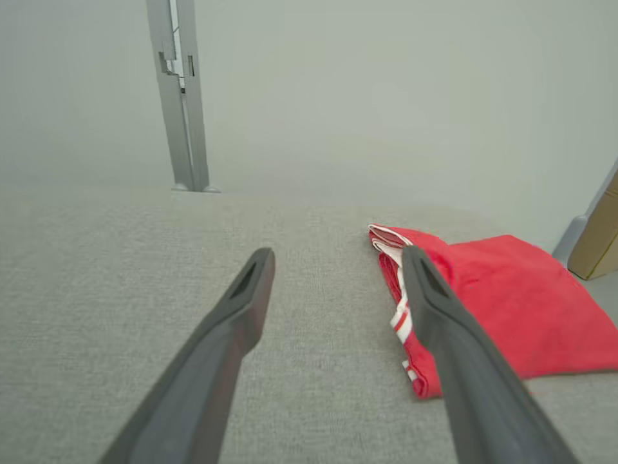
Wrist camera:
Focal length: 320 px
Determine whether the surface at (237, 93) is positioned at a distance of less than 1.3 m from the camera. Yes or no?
yes

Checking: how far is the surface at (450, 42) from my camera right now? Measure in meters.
0.588

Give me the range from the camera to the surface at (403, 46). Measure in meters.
0.592

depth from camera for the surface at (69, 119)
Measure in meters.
0.653

